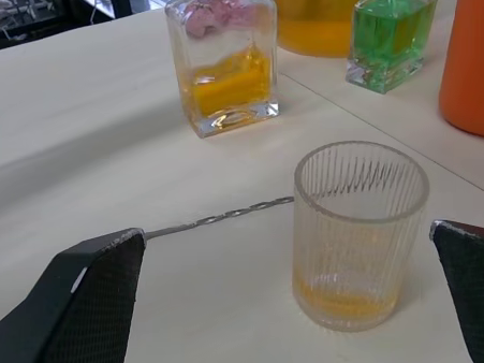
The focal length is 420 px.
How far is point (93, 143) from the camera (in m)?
0.42
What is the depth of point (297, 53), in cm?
55.5
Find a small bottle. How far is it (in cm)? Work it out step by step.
Location: (221, 25)
Opposite edges: (173, 56), (275, 39)
Apparent span = sqrt((275 - 173)^2 + (56 - 39)^2) = 103 px
True span ≈ 9.8 cm
Depth = focal length * true span / apparent span = 420 * 9.8 / 103 = 40.0 cm
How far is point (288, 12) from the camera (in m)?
0.54
